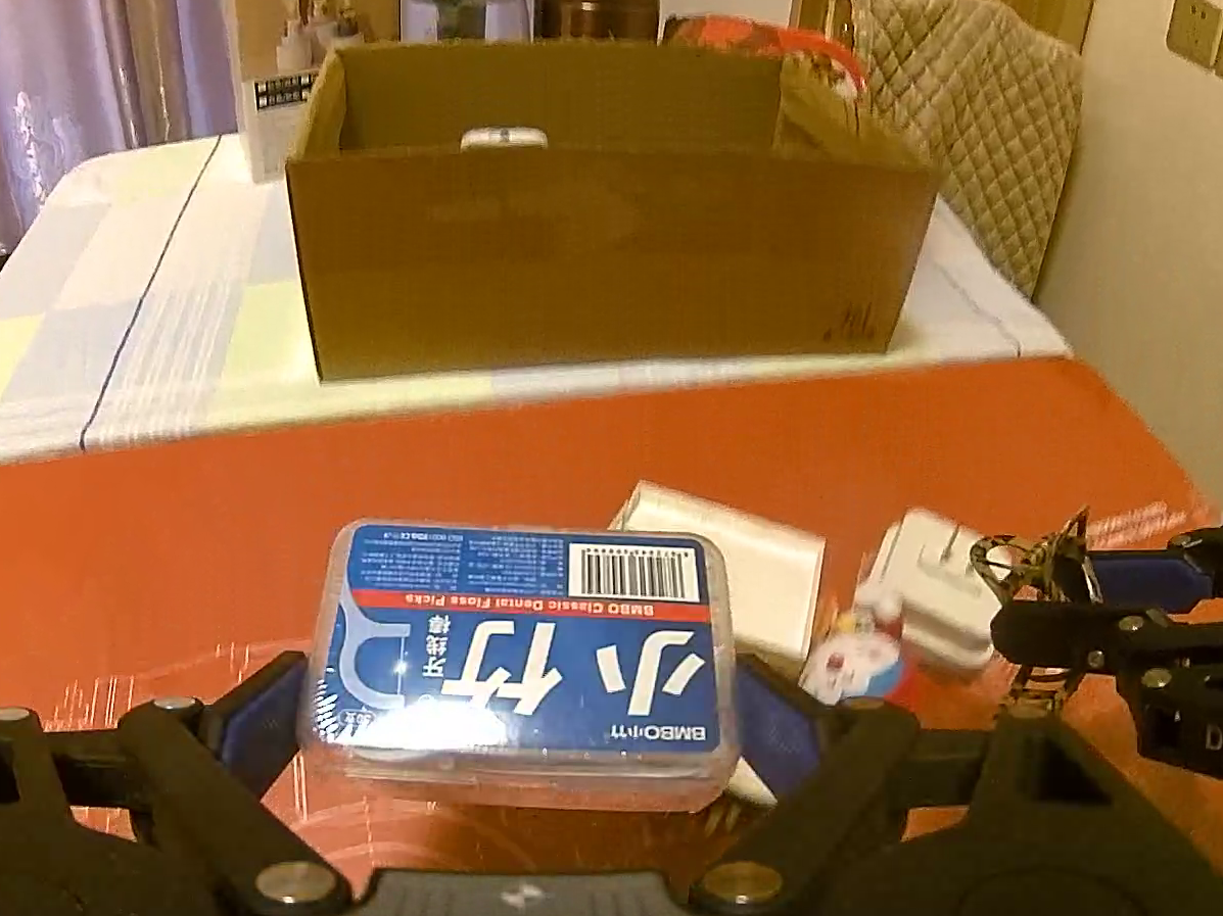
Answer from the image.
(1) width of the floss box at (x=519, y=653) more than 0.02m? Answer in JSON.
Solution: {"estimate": true}
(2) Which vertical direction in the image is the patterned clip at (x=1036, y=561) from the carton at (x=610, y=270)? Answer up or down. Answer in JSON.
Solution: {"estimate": "down"}
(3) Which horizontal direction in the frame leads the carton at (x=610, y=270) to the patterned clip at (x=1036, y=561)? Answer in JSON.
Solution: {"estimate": "right"}
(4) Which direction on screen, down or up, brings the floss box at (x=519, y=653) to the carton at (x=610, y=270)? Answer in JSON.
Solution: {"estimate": "up"}
